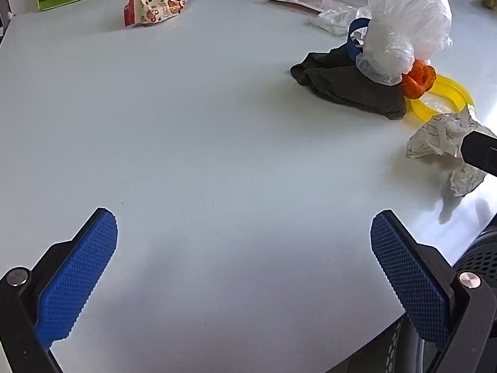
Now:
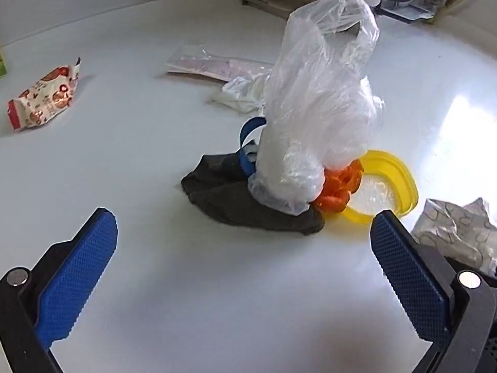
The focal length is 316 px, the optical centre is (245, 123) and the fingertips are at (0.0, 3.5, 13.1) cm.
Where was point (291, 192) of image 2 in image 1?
[391, 61]
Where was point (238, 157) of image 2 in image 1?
[344, 48]
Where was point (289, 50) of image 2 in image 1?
out of view
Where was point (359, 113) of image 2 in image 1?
[440, 13]
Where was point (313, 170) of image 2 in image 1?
[407, 47]
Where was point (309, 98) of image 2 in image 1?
[405, 1]
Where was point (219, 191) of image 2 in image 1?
[328, 70]
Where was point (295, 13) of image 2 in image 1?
out of view
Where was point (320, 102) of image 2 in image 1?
[413, 3]
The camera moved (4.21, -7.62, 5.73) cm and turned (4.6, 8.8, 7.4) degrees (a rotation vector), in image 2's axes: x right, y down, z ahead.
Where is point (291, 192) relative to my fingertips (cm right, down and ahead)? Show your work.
Match in image 1: (391, 61)
Lens distortion: too large to triangulate
Depth: about 17.1 cm
Right of the camera = (x - centre x) * depth / focal length = (291 - 245) * 17.1 / 316 = 2.5 cm
Down from the camera = (y - centre y) * depth / focal length = (192 - 123) * 17.1 / 316 = 3.7 cm
Offset = (right, down, depth) - fingertips = (2.5, 3.7, 17.1) - (0.0, 3.5, 13.1) = (2.5, 0.2, 4.0) cm
Would the fingertips close on that exact spot? no
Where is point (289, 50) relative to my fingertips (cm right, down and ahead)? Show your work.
Match in image 1: out of view, so can't triangulate
Depth: about 19.7 cm
Right of the camera: about 2.9 cm
Down from the camera: about -4.7 cm
Offset = (right, down, depth) - fingertips = (2.9, -4.7, 19.7) - (0.0, 3.5, 13.1) = (2.9, -8.2, 6.6) cm
Would the fingertips close on that exact spot? no
